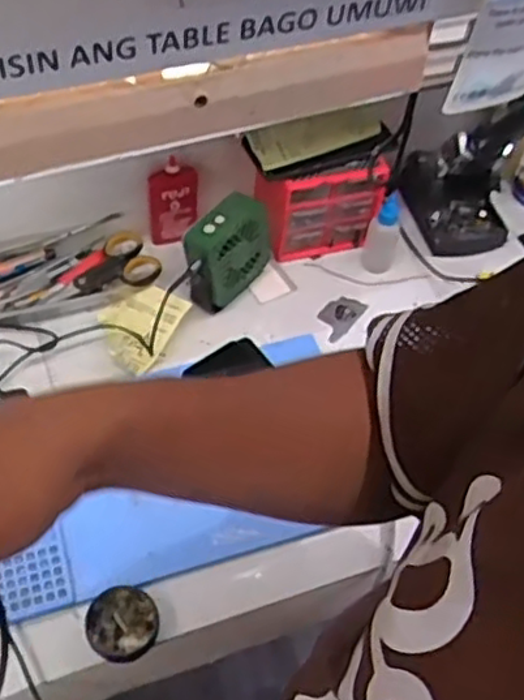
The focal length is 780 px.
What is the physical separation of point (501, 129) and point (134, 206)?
41.3 cm

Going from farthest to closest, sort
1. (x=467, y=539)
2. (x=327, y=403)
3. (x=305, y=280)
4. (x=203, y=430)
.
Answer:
(x=305, y=280)
(x=327, y=403)
(x=203, y=430)
(x=467, y=539)

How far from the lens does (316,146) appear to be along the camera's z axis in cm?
85.3

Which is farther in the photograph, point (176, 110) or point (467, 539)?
point (176, 110)

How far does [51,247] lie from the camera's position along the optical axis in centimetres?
91.1

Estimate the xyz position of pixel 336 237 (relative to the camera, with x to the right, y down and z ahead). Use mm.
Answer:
(89, -134, 946)

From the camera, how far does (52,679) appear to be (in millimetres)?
646

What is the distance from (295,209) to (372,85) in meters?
0.39

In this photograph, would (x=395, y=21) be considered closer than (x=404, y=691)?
No

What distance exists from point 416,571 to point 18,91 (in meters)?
0.32

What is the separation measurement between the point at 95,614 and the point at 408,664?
1.470 feet

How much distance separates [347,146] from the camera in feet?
2.87

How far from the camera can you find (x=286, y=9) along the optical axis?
440 millimetres

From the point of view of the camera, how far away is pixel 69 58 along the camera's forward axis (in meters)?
0.41

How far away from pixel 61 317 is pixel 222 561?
13.04 inches

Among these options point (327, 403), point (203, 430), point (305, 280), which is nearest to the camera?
point (203, 430)

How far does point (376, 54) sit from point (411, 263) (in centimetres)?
46.7

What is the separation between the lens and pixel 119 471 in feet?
1.15

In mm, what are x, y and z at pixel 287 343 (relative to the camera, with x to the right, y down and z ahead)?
(28, -7, 864)

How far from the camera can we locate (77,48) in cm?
41.2

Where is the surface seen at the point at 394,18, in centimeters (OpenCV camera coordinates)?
(7.8, -19.7, 47.1)

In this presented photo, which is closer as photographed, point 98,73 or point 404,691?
point 404,691

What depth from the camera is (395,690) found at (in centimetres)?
28.5
